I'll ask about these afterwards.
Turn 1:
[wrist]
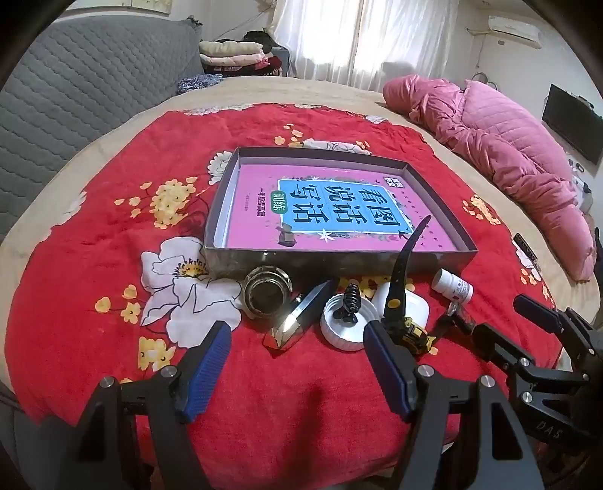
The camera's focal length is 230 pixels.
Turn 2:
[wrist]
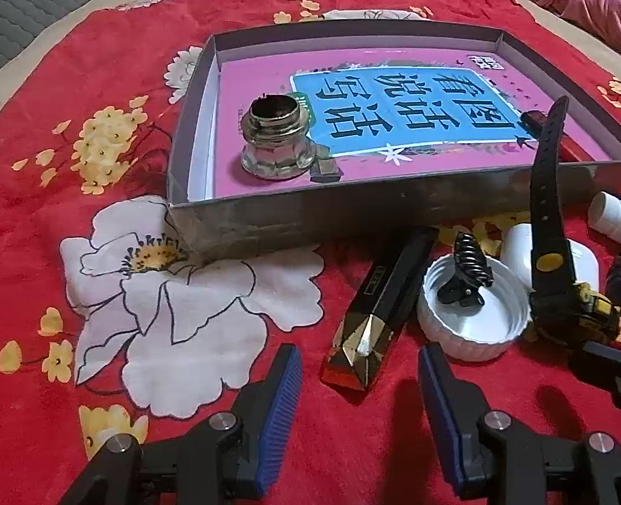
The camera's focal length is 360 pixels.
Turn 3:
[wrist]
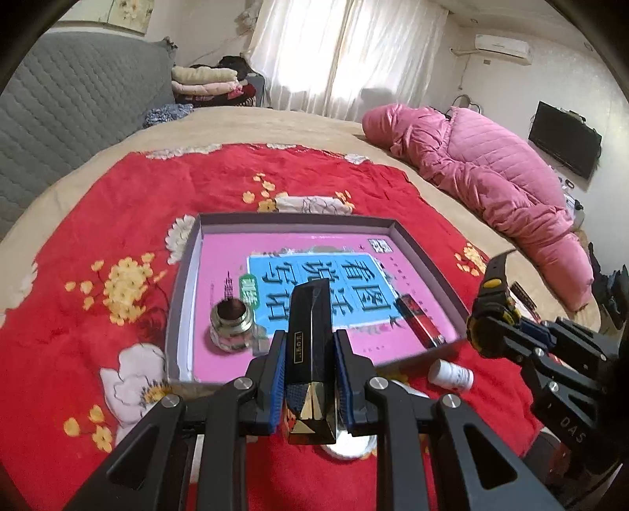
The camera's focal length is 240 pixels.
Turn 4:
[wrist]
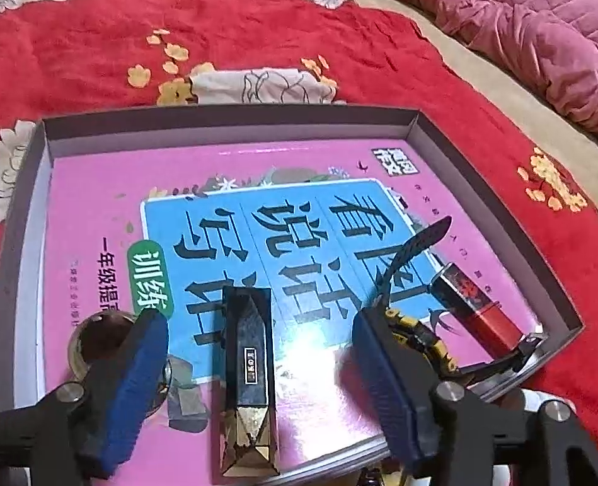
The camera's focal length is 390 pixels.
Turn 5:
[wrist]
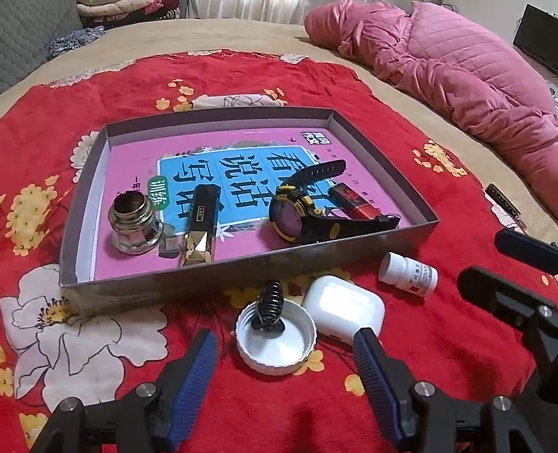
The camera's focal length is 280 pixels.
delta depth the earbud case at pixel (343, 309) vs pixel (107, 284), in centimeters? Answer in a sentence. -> The range offset of the earbud case at pixel (343, 309) beyond pixel (107, 284) is 3.8 cm.
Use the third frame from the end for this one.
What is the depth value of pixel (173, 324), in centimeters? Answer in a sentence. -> The camera is separated from pixel (173, 324) by 17.4 cm.
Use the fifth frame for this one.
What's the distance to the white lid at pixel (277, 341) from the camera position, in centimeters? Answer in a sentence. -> The white lid at pixel (277, 341) lies at roughly 17.1 cm from the camera.
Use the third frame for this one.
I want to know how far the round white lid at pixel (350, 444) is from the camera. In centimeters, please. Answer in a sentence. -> The round white lid at pixel (350, 444) lies at roughly 15.3 cm from the camera.
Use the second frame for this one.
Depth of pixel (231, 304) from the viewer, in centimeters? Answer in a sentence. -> The picture puts pixel (231, 304) at a depth of 14.5 cm.
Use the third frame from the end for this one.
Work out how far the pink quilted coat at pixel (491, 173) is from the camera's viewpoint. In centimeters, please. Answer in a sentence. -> Relative to the camera, the pink quilted coat at pixel (491, 173) sits at a depth of 60.3 cm.
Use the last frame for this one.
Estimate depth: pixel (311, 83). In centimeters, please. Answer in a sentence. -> Relative to the camera, pixel (311, 83) sits at a depth of 52.9 cm.
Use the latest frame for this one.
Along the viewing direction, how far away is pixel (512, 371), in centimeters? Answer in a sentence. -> In camera coordinates, pixel (512, 371) has a depth of 16.3 cm.
